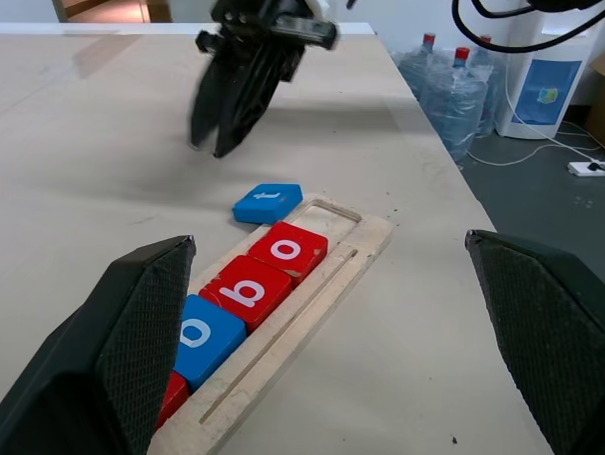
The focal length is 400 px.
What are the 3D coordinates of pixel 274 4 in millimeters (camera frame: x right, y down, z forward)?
(-15, -120, 210)

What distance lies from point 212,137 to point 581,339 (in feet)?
0.713

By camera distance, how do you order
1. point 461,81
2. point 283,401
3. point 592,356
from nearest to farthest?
point 592,356 < point 283,401 < point 461,81

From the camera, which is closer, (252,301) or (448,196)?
(252,301)

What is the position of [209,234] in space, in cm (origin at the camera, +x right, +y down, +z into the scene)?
(-5.2, 0.4, 21.8)

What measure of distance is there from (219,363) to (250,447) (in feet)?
0.100

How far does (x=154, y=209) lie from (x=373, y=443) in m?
0.174

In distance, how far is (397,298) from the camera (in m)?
0.179

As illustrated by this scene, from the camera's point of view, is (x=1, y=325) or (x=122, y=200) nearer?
(x=1, y=325)

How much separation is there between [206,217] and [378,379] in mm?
133

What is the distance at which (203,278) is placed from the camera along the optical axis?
0.184 m

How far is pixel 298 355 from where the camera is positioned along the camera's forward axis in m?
0.156

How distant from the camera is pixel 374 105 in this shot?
0.356 metres

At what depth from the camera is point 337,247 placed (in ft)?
0.656

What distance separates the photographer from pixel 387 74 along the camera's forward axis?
1.386 feet

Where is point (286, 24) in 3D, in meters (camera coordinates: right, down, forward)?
(-0.009, -0.110, 0.212)

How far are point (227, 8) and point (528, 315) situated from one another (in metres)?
0.218

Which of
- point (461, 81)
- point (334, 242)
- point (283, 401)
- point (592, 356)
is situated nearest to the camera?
point (592, 356)

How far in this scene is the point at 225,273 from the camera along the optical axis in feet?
0.576

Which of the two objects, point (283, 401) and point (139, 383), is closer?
point (139, 383)

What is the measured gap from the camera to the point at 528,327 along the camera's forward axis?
0.250 feet

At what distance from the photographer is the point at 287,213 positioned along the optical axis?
0.220m

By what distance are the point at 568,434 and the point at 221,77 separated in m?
0.228
